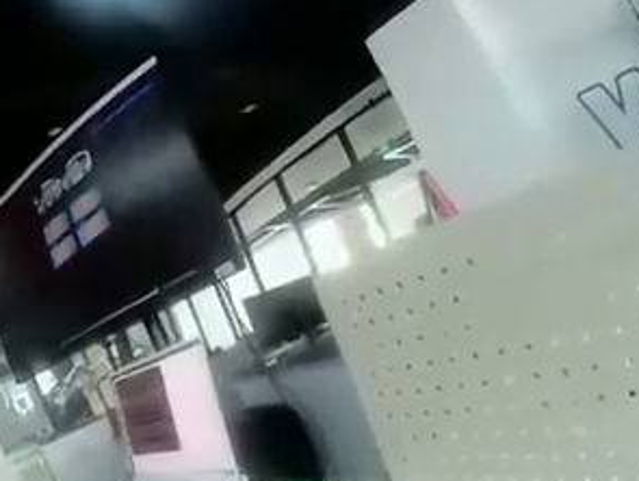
Input: From the camera's point of view, which is nearer: the surface at 512,477 or the surface at 371,458?
Output: surface at 512,477
Input: Camera-to-surface at 364,24 range (cm)? No need to be exact.
Output: 293
Input: Does the surface at 343,393 sit beyond the 100cm mark from the camera? Write 1 for yes and 0 for no.
Output: 1
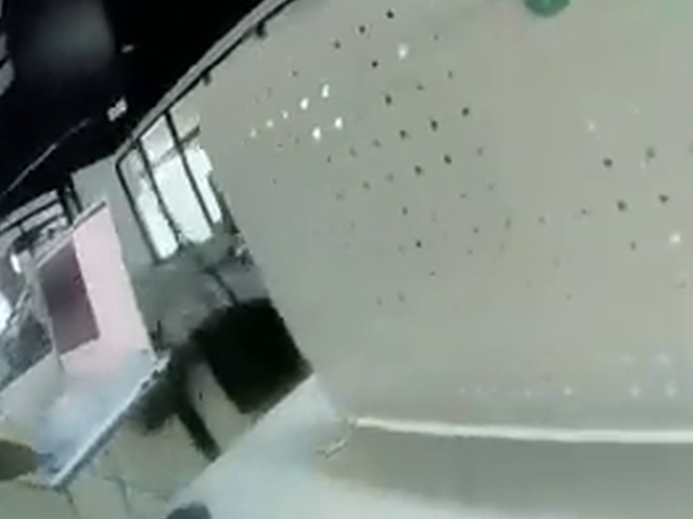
Input: From the camera's point of view, which is nearer: the surface at 678,166 or the surface at 381,77?
Output: surface at 678,166
Input: Camera-to-surface at 166,190 range (cm)? No need to be exact.
Output: 622
Input: Does the surface at 408,488 sit beyond the 93cm mark from the camera? Write 1 for yes and 0 for no.
Output: 0
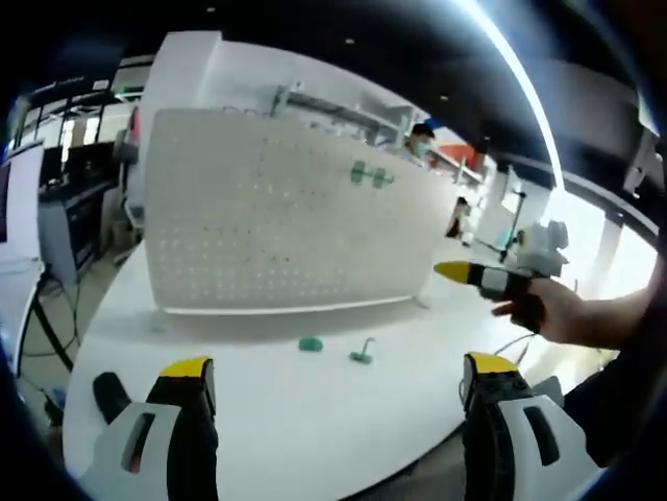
Input: From the camera's point of view, which is nearer: the surface at 266,327 or the surface at 227,207?
Output: surface at 227,207
Input: Camera-to-surface at 197,281 range (cm)? No need to be exact.
Output: 34
Input: Does the surface at 441,278 sit beyond the 67cm mark from the camera? Write 1 for yes and 0 for no.
Output: 1
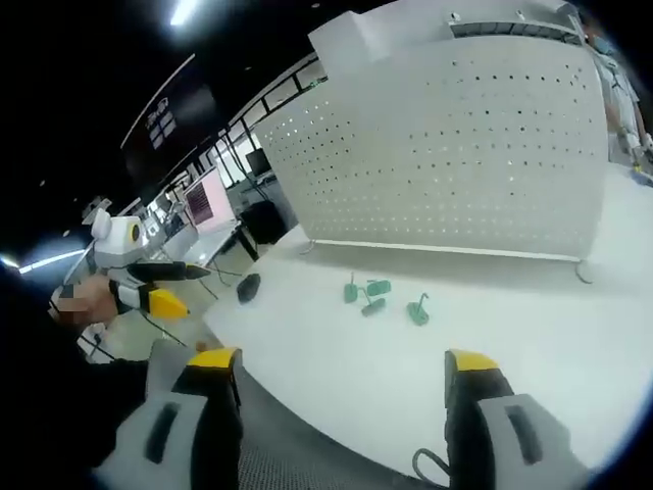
Input: From the camera's point of view, which is nearer: the surface at 230,172 or the surface at 472,365?
Output: surface at 472,365
Input: Camera-to-surface at 450,304 range (cm)? No need to be exact.
Output: 30
Input: Does the surface at 407,264 sit beyond the 20cm mark from the camera? Write 1 for yes and 0 for no.
Output: 1
